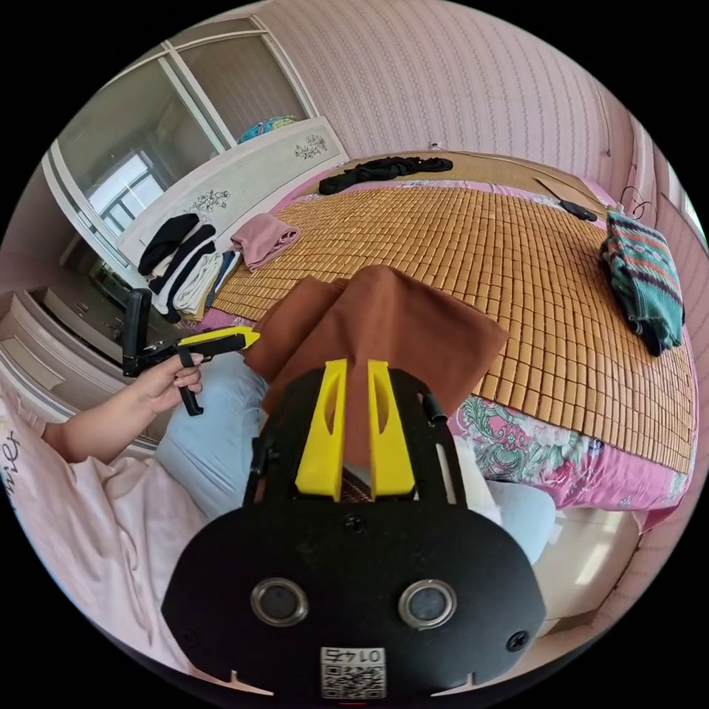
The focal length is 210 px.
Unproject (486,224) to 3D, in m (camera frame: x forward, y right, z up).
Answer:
(0.433, 0.367, 0.383)

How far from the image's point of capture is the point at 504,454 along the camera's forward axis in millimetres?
226

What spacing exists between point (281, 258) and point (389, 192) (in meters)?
0.54

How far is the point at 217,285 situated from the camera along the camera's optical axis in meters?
0.69

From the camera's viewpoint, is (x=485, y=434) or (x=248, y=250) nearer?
(x=485, y=434)

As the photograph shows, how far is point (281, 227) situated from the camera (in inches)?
26.74

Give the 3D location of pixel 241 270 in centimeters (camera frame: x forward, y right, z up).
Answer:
(71.5, -45.6, 36.8)

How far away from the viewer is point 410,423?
0.08m

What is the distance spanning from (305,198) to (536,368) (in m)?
1.38

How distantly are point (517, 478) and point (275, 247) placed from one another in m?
0.91

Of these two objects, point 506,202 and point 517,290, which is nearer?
point 517,290

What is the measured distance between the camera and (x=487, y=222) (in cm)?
43.7

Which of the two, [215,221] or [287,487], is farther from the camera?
[215,221]

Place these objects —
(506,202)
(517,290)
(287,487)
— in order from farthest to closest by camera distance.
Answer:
(506,202) > (517,290) > (287,487)

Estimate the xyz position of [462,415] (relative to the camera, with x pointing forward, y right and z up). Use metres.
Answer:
(0.266, 0.153, -0.075)

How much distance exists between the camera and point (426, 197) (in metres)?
0.59

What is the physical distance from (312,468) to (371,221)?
72.4 centimetres

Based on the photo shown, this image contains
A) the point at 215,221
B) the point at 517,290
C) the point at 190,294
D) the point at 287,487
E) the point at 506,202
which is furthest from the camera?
the point at 215,221

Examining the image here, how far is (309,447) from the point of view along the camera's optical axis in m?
0.07

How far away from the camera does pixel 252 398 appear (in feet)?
1.40

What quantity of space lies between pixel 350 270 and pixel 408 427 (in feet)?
1.56

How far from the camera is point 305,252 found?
0.60 m

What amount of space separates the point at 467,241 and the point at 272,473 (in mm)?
593
